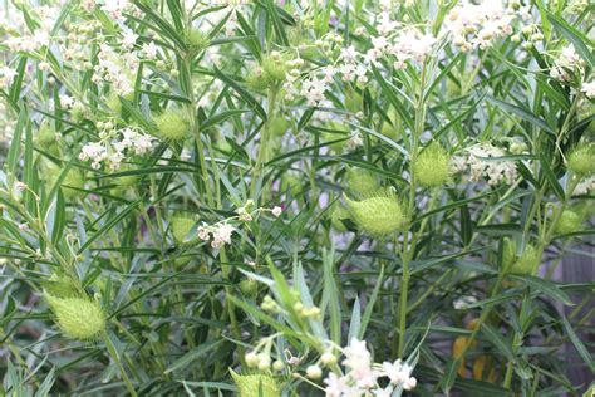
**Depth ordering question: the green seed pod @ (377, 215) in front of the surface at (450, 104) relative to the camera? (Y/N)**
Y

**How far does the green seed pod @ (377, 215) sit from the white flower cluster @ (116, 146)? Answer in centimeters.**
26.6

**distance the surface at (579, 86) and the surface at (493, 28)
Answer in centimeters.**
12.5

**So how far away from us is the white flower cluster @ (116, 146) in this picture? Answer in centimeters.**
118.2

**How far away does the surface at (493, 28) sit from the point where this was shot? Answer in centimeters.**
104.8

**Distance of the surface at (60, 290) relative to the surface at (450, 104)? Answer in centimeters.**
45.7

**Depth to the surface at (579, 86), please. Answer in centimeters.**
112.3

